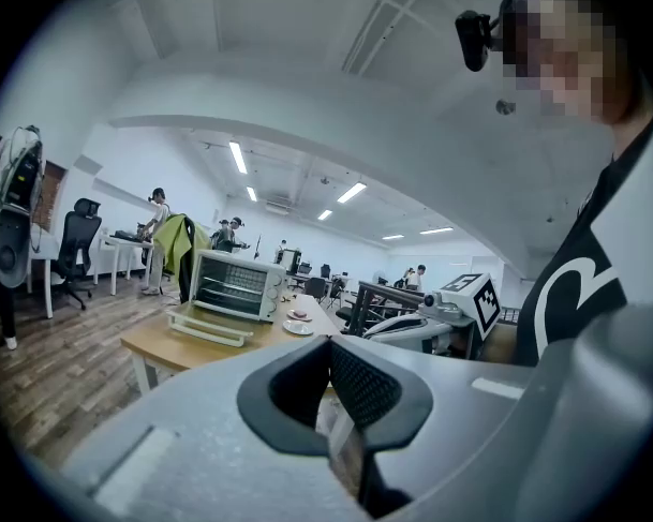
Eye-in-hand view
Question: Out of the point at (368, 146) and the point at (197, 237), which one is the farther away? Answer in a sentence.
Answer: Seen from the camera, of the point at (368, 146) and the point at (197, 237) the further one is the point at (368, 146).

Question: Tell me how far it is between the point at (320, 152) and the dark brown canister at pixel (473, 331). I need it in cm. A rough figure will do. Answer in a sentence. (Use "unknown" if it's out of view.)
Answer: unknown

Question: Of the point at (397, 157) and the point at (237, 317), which sits deeper in the scene? Answer in a sentence.
Answer: From the camera's viewpoint, the farther of the point at (397, 157) and the point at (237, 317) is the point at (397, 157).

Question: Please compare the oven and the point at (201, 353) and say which is nearer to the camera. Answer in a sentence. (Use "unknown" if it's out of view.)
Answer: The oven and the point at (201, 353) differ in depth, and the closer of them is the point at (201, 353).

